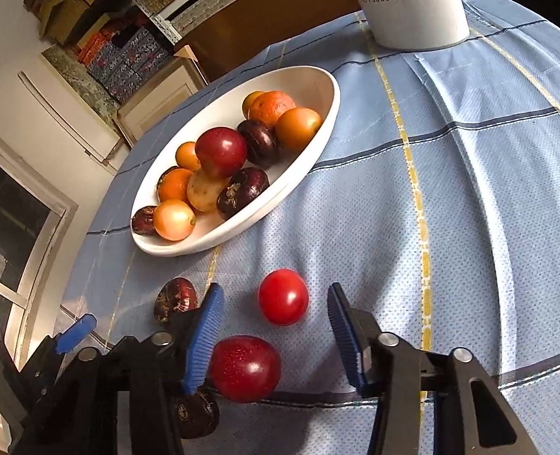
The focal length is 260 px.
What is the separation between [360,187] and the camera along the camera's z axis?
0.570 feet

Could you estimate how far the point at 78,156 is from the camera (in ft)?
3.55

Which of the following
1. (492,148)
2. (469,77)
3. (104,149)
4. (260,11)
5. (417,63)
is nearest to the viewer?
(492,148)

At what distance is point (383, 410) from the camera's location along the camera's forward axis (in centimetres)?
4.8

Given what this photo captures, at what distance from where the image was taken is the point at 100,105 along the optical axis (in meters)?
1.18

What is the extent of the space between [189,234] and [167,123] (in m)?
0.44

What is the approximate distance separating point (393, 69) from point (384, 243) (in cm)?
21.0

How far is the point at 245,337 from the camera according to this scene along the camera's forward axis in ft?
0.42

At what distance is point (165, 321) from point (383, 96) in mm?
270

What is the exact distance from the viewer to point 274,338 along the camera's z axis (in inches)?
5.81

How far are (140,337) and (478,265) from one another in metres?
0.27

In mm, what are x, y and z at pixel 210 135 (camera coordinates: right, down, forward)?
(-52, -69, 184)

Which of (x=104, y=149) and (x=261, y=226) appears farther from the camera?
(x=104, y=149)

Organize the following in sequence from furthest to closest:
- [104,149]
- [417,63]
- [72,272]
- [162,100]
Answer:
[104,149], [162,100], [72,272], [417,63]

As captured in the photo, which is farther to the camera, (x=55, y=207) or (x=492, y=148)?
(x=55, y=207)

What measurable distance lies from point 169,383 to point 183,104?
650mm

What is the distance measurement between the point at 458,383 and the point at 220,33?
4.088ft

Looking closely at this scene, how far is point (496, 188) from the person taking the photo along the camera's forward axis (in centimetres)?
11.7

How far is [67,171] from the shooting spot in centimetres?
102.8

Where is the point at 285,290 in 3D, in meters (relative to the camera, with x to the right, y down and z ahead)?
(0.003, 0.034, 0.137)

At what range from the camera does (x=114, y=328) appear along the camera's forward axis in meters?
0.24

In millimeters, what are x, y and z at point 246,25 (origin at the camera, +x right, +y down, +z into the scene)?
(-137, -838, 846)

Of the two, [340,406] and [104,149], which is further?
[104,149]
